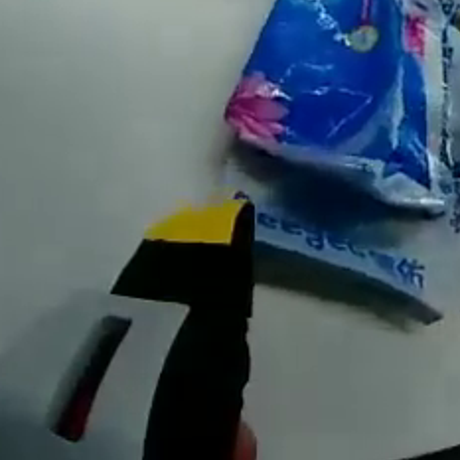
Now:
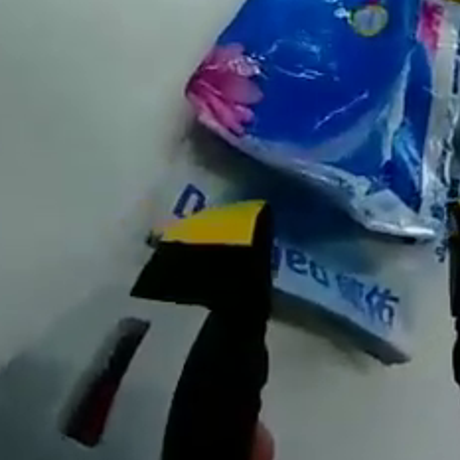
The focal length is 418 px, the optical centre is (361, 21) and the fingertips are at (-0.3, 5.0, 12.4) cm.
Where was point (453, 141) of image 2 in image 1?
[450, 129]
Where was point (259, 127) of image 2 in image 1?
[289, 136]
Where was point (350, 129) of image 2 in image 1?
[362, 129]
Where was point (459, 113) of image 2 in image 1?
[452, 105]
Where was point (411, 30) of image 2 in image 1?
[399, 42]
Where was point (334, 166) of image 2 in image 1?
[355, 155]
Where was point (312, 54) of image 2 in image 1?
[321, 73]
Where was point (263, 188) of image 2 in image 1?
[298, 183]
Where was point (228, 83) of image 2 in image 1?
[257, 106]
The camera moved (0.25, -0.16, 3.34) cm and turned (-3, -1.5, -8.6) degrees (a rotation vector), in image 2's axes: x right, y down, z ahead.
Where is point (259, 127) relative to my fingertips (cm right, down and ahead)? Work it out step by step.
In image 1: (289, 136)
Lens distortion: small
Without the rotation = (289, 136) rotated by (3, 1.5, 8.6) degrees = (287, 101)
Parallax in x = 287 - 259 = 28 px
Pixels from centre = 287 - 361 = -74 px
Depth = (focal length * move right - pixels from centre * move ahead) / parallax = (418 * 0.25 - (-74) * 3.34) / 28 = (104.5 - (-247.16)) / 28 = 351.66 / 28 = 12.6 cm
Right of the camera: about -3.2 cm
Down from the camera: about 3.3 cm
From the fingertips = (right, down, depth) - fingertips = (-3.2, 3.3, 12.6) - (-0.3, 5.0, 12.4) = (-2.9, -1.7, 0.2) cm
Between the fingers? maybe
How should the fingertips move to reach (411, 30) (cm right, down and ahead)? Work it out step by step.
In image 1: (399, 42)
Lens distortion: small
Without the rotation = (399, 42) rotated by (3, 1.5, 8.6) degrees = (408, 26)
Parallax in y = 26 - 30 = -4 px, too small to triangulate
Estimated depth: about 17.5 cm
Right of the camera = (x - centre x) * depth / focal length = (411 - 361) * 17.5 / 418 = 2.1 cm
Down from the camera = (y - centre y) * depth / focal length = (30 - 21) * 17.5 / 418 = 0.4 cm
From the fingertips = (right, down, depth) - fingertips = (2.1, 0.4, 17.5) - (-0.3, 5.0, 12.4) = (2.4, -4.6, 5.1) cm
Between the fingers? no
